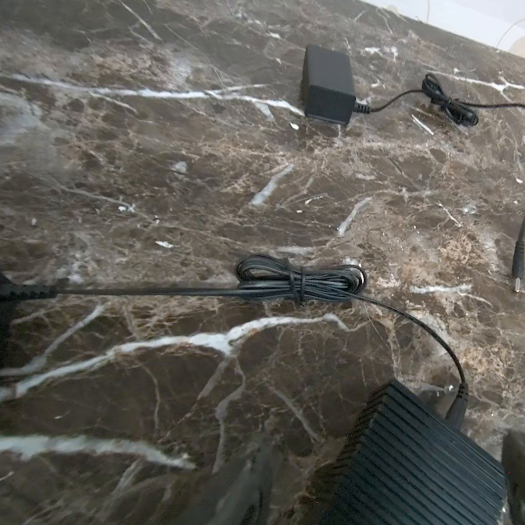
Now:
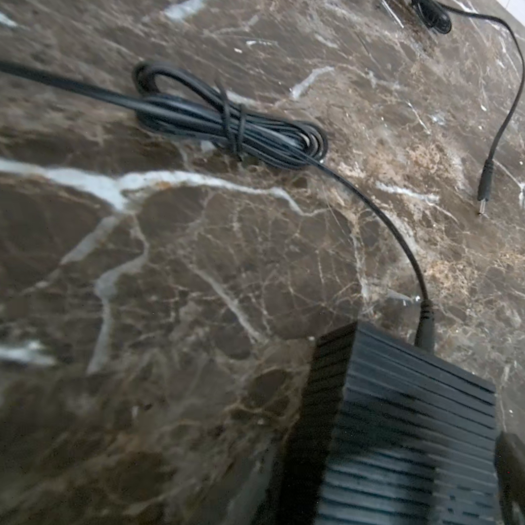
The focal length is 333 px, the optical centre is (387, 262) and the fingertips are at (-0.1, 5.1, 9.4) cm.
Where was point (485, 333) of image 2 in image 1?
[524, 414]
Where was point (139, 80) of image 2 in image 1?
[238, 271]
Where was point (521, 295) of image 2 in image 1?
out of view
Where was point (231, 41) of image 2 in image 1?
[294, 205]
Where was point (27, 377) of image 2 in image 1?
[182, 477]
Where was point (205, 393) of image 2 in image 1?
[281, 484]
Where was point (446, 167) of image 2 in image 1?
[478, 254]
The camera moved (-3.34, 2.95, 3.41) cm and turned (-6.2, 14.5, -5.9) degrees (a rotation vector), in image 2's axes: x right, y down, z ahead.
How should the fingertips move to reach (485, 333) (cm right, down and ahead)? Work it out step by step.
In image 1: (524, 414)
Lens distortion: small
With the camera's turn undone = (524, 414) rotated by (6.2, -14.5, 5.9) degrees = (417, 372)
Parallax in x = 417 − 485 = -68 px
Pixels from centre = 417 − 387 = 30 px
Depth = (focal length × move right − pixels from centre × move ahead) / parallax = (333 × (-3.34) − 30 × 3.41) / (-68) = (-1112.22 − 102.3) / (-68) = -1214.52 / (-68) = 17.9 cm
Right of the camera ≈ 5.3 cm
Down from the camera ≈ 3.6 cm
Offset = (right, down, depth) − fingertips = (5.3, 3.6, 17.9) − (-0.1, 5.1, 9.4) = (5.4, -1.5, 8.5) cm
Between the fingers? no
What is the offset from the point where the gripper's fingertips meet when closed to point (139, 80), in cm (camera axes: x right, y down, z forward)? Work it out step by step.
In image 1: (238, 271)
Lens distortion: small, but non-square pixels can throw off triangulation
Depth ≈ 10.7 cm
Right of the camera ≈ -8.0 cm
Down from the camera ≈ -5.5 cm
Offset = (right, down, depth) − fingertips = (-8.0, -5.5, 10.7) − (-0.1, 5.1, 9.4) = (-7.9, -10.6, 1.3) cm
Between the fingers? no
